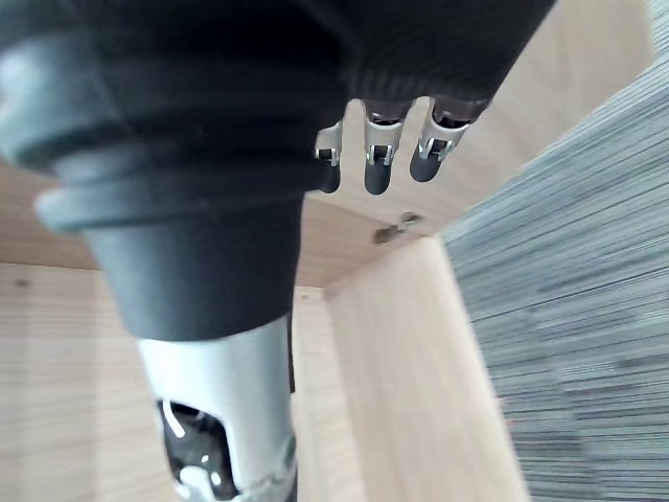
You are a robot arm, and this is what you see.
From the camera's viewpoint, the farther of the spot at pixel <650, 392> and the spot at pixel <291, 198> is the spot at pixel <650, 392>.
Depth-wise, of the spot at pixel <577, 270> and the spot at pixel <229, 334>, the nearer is the spot at pixel <229, 334>.
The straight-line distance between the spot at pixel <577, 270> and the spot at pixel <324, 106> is 64.1 cm.
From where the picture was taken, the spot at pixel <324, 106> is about 6.1 cm away.
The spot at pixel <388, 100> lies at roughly 8.2 cm from the camera.
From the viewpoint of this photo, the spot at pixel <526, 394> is 57.3 cm away.
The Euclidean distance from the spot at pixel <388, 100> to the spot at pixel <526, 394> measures 66.4 cm.
